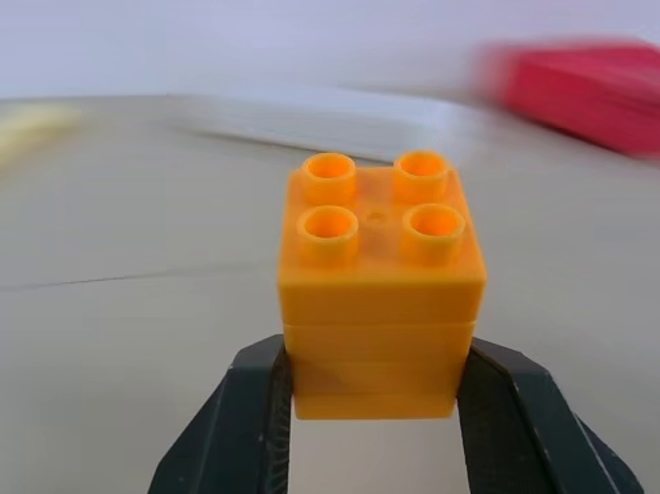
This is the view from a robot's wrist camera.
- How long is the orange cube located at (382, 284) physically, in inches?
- 1.8 in.
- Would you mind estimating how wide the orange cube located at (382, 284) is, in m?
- 0.031 m.
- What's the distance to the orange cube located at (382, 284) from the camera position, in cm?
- 7.9 cm.
